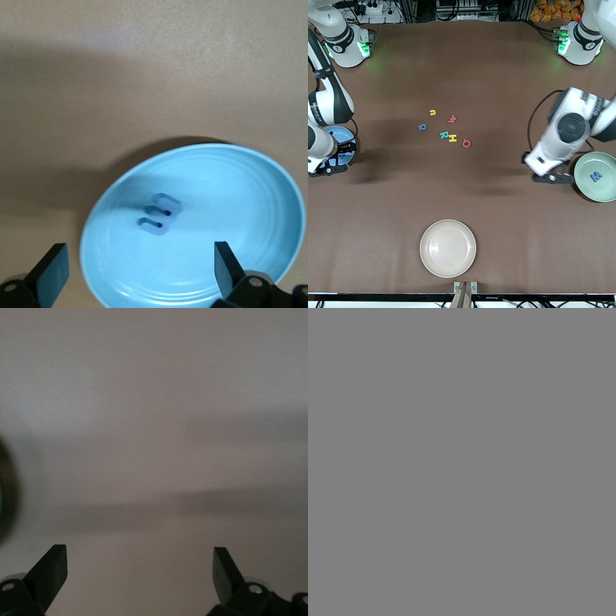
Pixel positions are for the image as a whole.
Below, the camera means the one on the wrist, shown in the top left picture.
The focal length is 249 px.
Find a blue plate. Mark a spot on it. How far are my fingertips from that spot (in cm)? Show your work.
Where the fingertips would meet: at (141, 245), depth: about 16.4 cm
Blue plate: at (233, 212), depth: about 23.1 cm
Ahead = object depth - fingertip depth = 23.1 - 16.4 = 6.7 cm
Right of the fingertips: about 8.1 cm
Down from the fingertips: about -0.6 cm
Distance = sqrt(ahead^2 + right^2 + down^2) = sqrt(6.7^2 + 8.1^2 + (-0.6)^2) = 10.5 cm
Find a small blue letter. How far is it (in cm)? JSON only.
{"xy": [160, 213], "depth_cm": 21.2}
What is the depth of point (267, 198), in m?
0.228
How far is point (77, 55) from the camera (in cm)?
16.9
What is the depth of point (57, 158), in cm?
19.2
